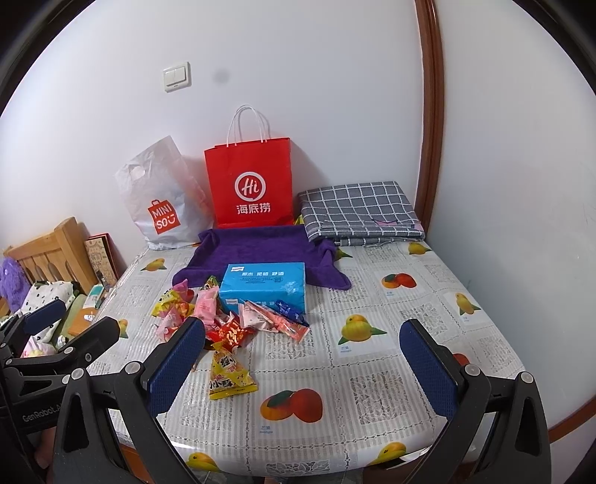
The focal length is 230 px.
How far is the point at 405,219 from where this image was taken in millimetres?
636

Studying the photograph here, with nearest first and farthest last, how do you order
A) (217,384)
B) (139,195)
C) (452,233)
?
(217,384) < (139,195) < (452,233)

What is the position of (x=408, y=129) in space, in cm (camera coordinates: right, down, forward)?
(35.2, -41.3, 62.5)

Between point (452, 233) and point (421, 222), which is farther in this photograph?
point (421, 222)

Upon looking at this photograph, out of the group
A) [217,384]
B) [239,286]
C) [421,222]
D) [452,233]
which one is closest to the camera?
[217,384]

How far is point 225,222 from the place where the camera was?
2.117ft

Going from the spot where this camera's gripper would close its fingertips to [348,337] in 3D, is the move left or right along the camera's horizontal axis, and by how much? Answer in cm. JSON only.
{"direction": "right", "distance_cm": 7.5}

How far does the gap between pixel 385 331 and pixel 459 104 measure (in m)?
0.664

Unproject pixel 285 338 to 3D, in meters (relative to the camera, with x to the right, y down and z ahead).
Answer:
(-0.028, 0.142, 0.364)

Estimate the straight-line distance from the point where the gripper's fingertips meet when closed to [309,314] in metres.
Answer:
0.292

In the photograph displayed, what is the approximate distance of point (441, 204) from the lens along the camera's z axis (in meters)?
0.668

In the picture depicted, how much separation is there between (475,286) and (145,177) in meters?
0.974

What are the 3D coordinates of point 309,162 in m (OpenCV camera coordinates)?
(0.022, -0.283, 0.679)

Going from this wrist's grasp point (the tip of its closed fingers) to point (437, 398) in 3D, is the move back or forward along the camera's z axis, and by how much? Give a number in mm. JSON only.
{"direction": "back", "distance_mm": 64}

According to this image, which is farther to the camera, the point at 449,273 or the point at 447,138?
the point at 447,138

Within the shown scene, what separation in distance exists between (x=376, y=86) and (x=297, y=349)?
734 mm

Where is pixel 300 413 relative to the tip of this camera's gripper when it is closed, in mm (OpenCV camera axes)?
(-4, 174, 122)

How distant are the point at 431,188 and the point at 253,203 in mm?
597

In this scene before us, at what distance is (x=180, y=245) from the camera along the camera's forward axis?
63.9 centimetres

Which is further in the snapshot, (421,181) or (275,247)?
(421,181)

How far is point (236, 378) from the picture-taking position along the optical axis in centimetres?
27.4

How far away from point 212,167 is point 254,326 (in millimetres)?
426

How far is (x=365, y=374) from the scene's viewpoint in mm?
296

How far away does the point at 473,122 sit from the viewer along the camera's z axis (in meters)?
0.428

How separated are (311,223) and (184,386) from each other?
47.9 centimetres

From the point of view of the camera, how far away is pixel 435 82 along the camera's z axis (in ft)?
1.596

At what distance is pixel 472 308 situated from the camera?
1.224 ft
